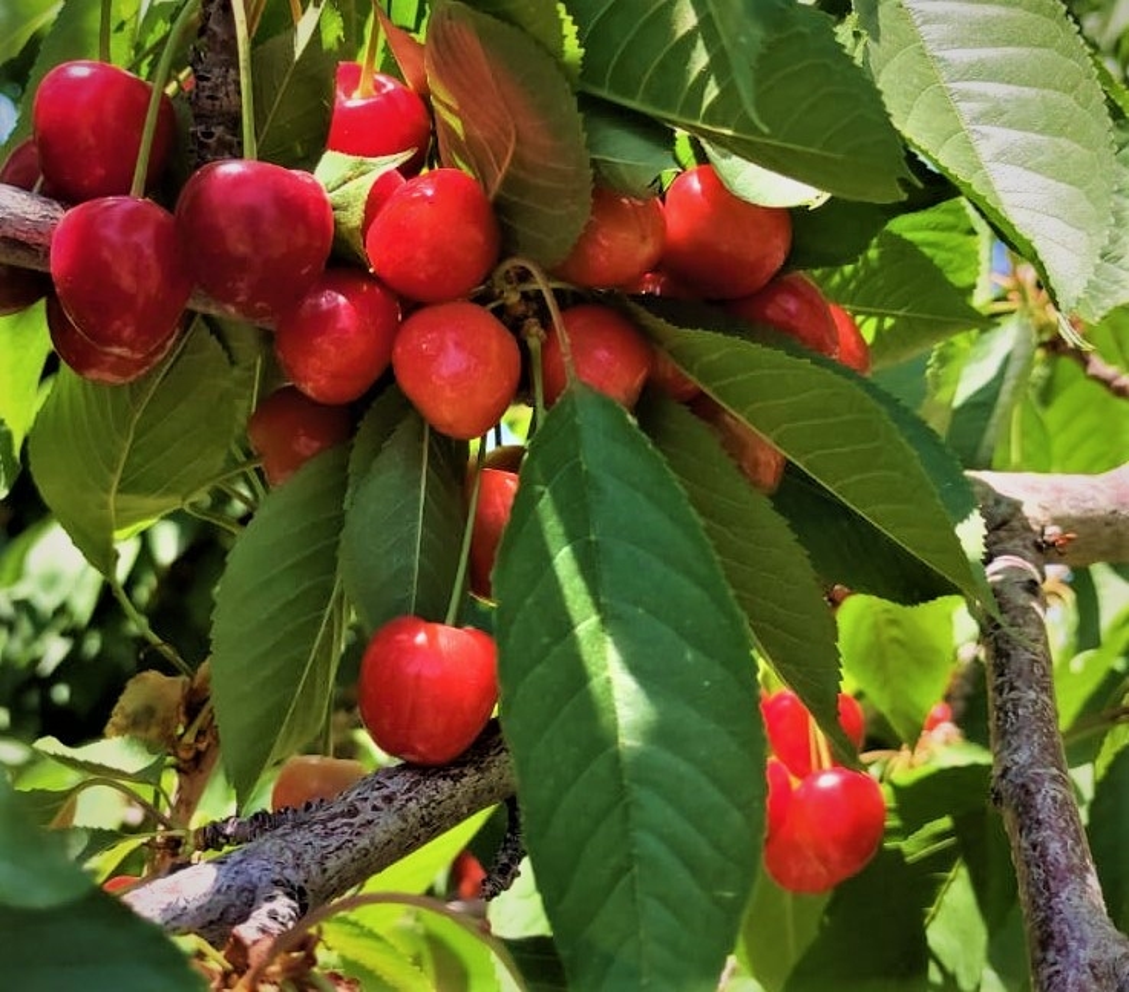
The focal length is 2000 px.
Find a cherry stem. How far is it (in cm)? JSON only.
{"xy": [466, 539], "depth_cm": 31.5}
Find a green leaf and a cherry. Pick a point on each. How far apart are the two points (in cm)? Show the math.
Green leaf: at (755, 559), depth ≈ 31.0 cm
Cherry: at (120, 274), depth ≈ 29.1 cm
Gap across the image ≈ 10.4 cm
Depth gap = 31.0 - 29.1 = 1.9 cm
Total distance = sqrt(gap across the image^2 + depth gap^2) = sqrt(10.4^2 + 1.9^2) = 10.6 cm
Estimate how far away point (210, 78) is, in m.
0.321
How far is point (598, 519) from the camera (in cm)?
27.7
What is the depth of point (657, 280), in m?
0.334
